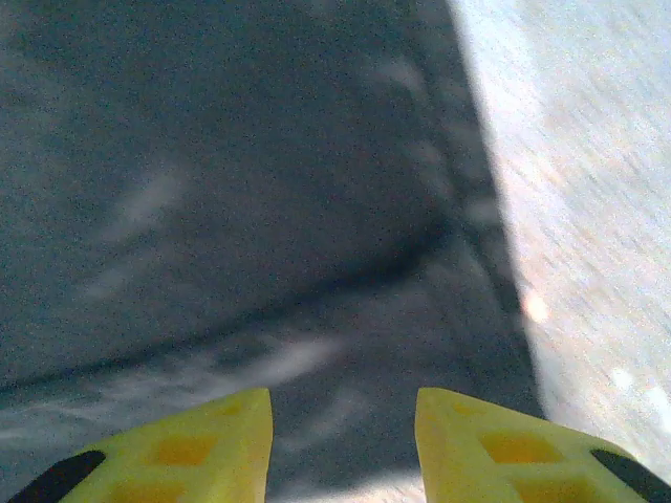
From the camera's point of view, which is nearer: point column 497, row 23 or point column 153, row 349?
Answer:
point column 497, row 23
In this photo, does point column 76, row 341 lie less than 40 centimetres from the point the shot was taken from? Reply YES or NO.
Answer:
YES
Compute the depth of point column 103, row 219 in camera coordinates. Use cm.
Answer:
20.5
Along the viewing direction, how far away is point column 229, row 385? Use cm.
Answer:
22.6
